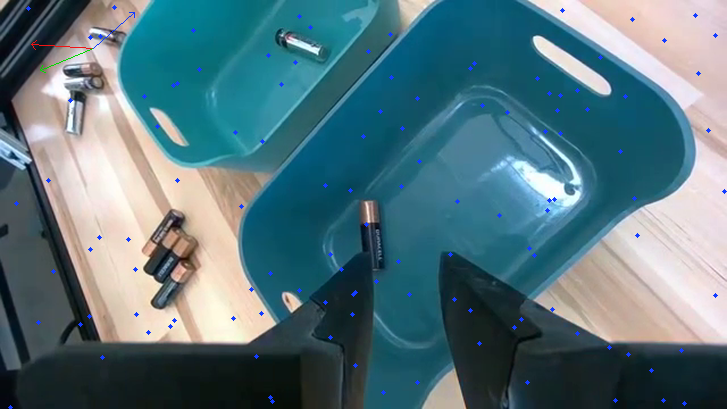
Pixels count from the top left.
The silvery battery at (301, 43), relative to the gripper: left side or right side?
left
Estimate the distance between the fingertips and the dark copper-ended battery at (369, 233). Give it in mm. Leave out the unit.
150
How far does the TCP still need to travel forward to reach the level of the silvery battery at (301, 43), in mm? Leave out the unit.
239
